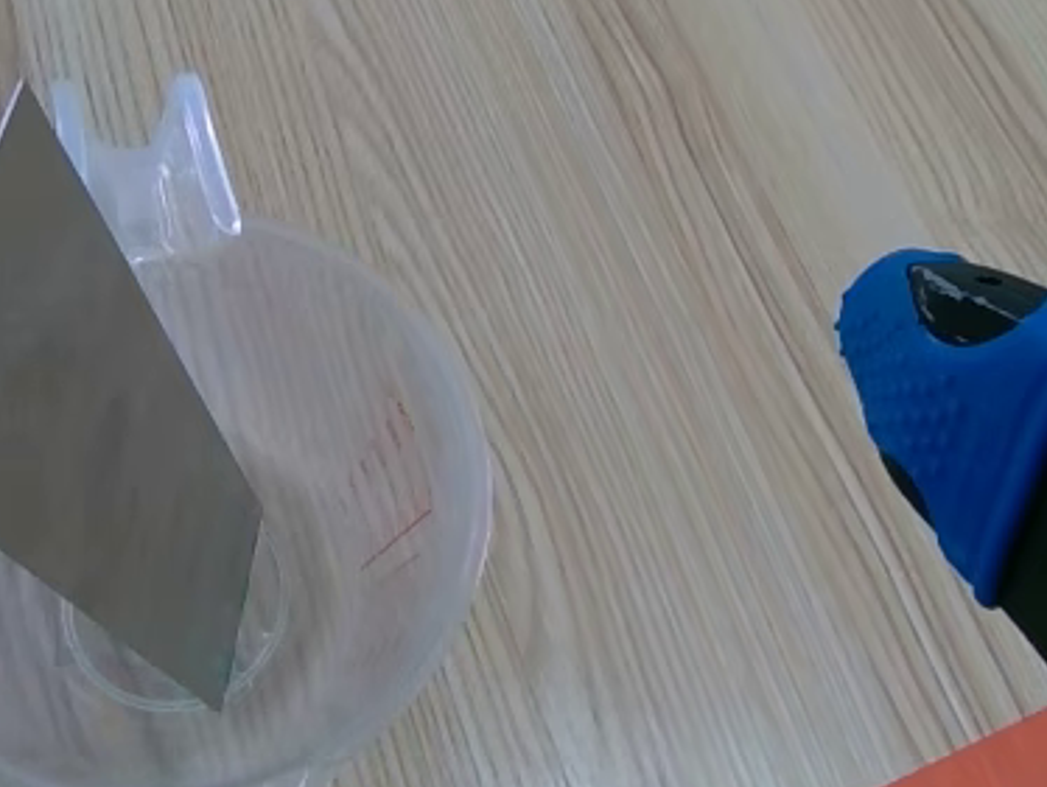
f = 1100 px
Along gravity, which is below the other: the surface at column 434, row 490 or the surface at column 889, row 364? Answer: It's the surface at column 434, row 490.
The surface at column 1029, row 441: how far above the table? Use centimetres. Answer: It's 18.9 cm up.
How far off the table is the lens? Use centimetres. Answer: It's 26.1 cm up.
